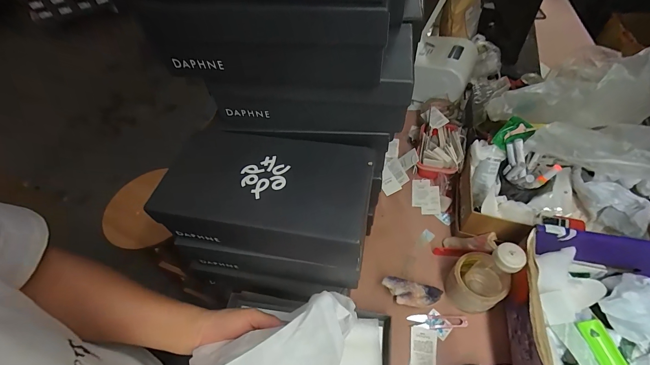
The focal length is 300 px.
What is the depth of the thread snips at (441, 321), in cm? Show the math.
Opposite edges: (407, 320), (468, 323)
Physical size: about 11.1 cm
Apparent size = sqrt((468 - 407)^2 + (323 - 320)^2) = 61 px
Distance = focal length * physical size / apparent size = 300 * 11.1 / 61 = 54.6 cm
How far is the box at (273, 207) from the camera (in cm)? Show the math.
Opposite edges: (147, 201), (366, 229)
Physical size: about 34.4 cm
Apparent size = sqrt((366 - 147)^2 + (229 - 201)^2) = 221 px
Distance = focal length * physical size / apparent size = 300 * 34.4 / 221 = 46.7 cm
